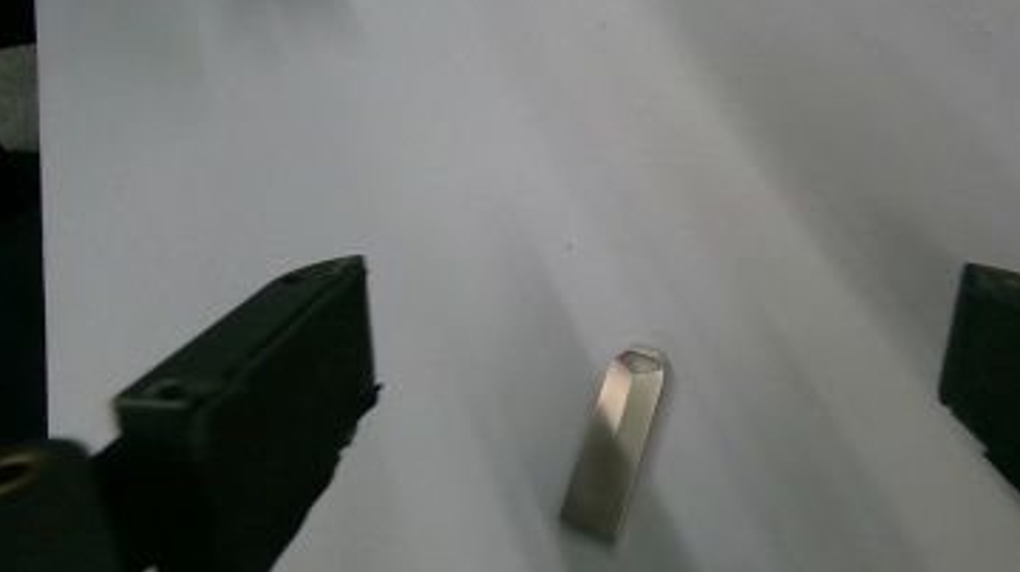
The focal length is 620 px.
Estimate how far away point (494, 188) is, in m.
0.163
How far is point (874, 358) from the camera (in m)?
0.130
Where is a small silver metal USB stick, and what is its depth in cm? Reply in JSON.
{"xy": [613, 448], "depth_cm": 12.6}
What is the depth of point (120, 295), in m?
0.163
